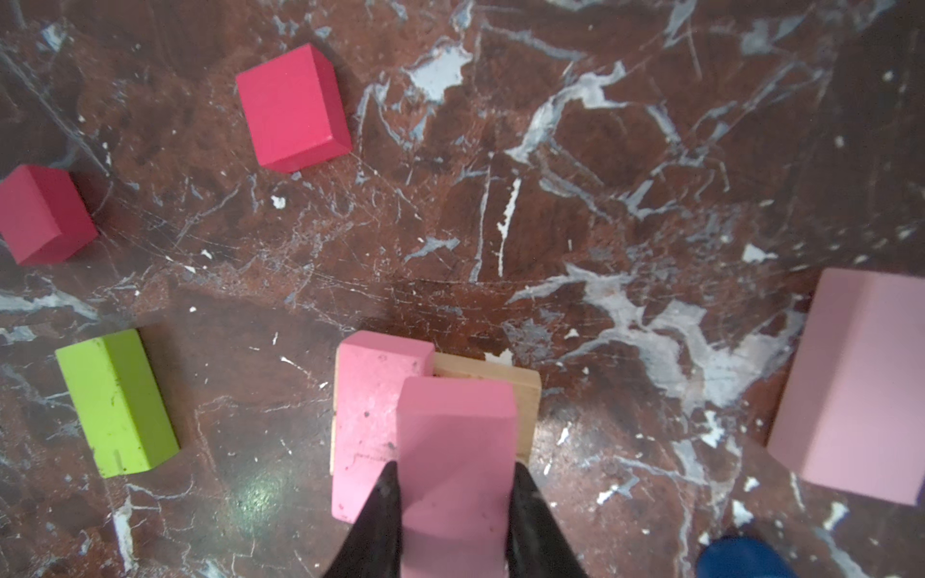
Input: Okay, and how long is the lime-green bar at column 104, row 364 in centimetres? Roughly is fine.
Output: 6 centimetres
Input: Tell me the distance from the viewpoint to the pale pink bar at column 457, row 416. Report lengths in centimetres. Roughly is fine.
Output: 8 centimetres
